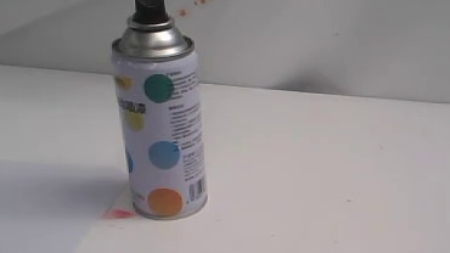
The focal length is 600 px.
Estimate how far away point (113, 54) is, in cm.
42.4
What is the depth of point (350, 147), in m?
0.601
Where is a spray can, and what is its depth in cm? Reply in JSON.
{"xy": [153, 58], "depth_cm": 41.2}
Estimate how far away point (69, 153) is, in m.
0.574
